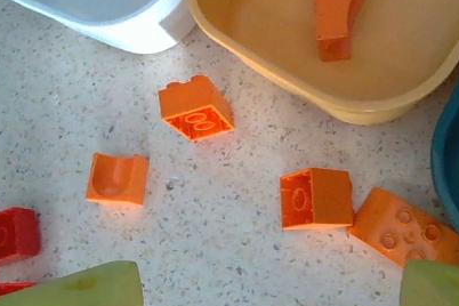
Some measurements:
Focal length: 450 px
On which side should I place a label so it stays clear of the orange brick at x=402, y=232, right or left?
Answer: left
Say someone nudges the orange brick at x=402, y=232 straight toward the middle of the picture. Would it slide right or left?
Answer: left
